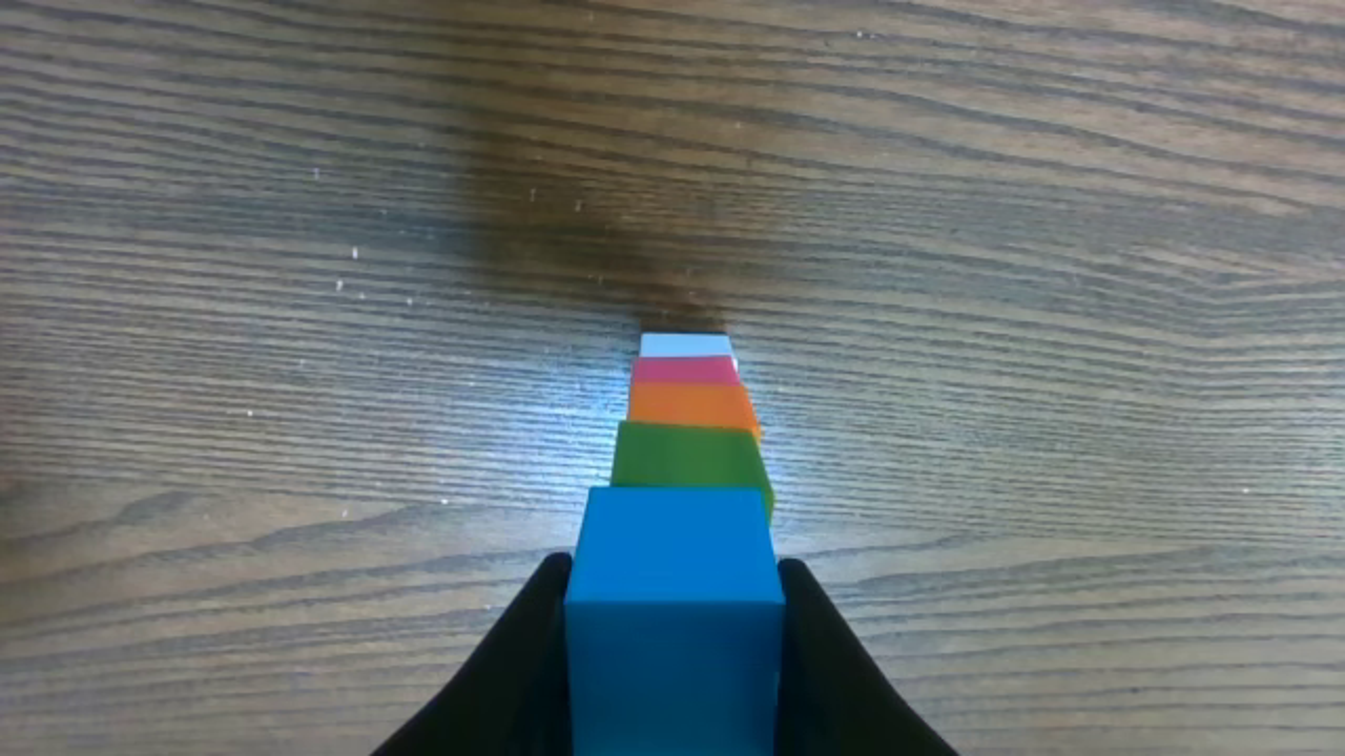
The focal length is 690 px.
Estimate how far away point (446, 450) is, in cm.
21.5
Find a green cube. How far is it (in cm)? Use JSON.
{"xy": [669, 454], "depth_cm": 12.2}
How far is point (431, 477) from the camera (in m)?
0.217
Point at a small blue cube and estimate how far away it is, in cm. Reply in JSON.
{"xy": [675, 597], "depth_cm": 8.3}
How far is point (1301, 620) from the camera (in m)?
0.241
